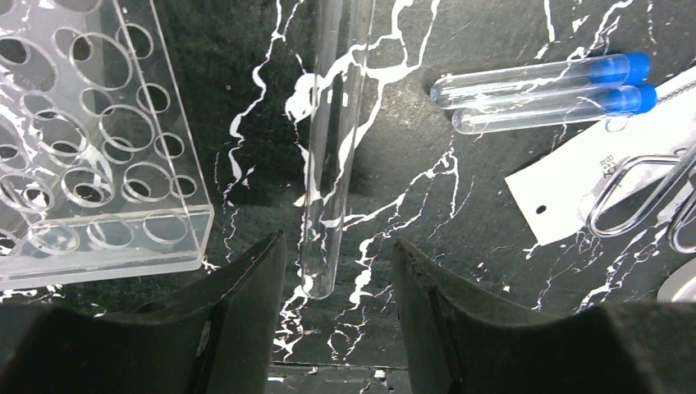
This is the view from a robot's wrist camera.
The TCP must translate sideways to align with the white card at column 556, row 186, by 4.4in to the right.
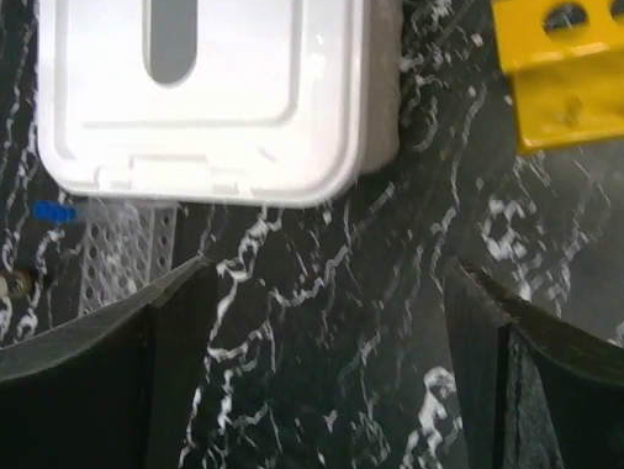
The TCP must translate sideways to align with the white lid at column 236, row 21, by 2.0in to the left.
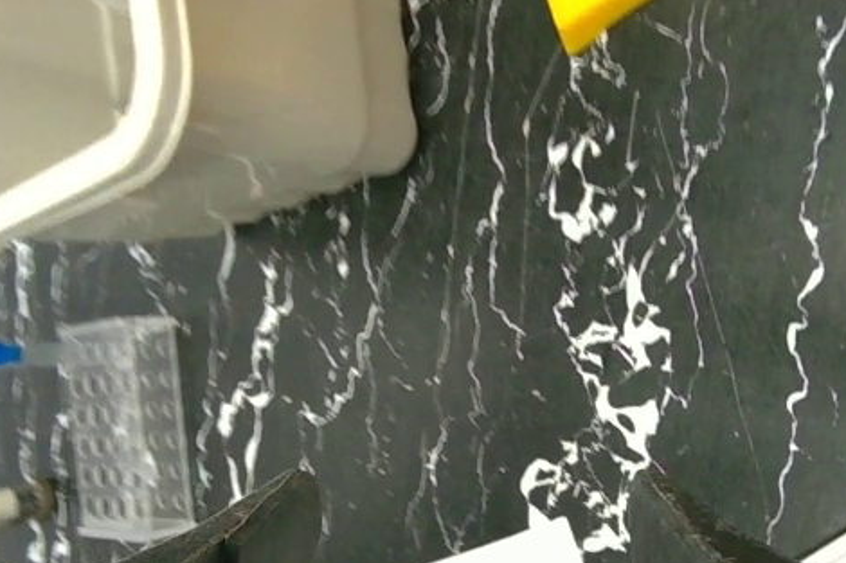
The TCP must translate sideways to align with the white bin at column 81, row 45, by 8.4in to the left.
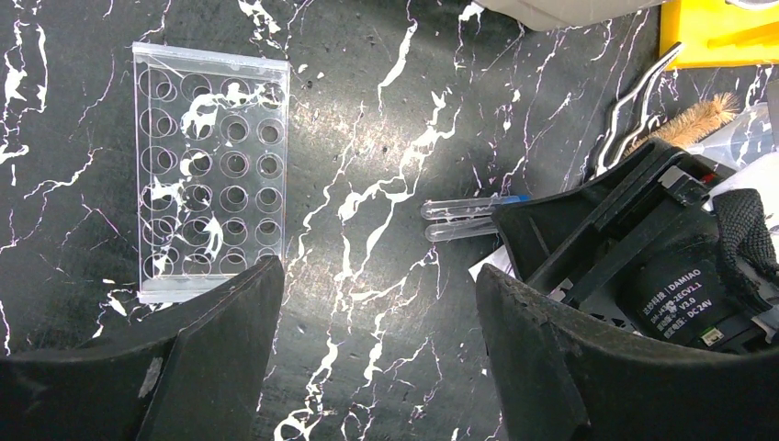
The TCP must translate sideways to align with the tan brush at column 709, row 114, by 10.4in to the right.
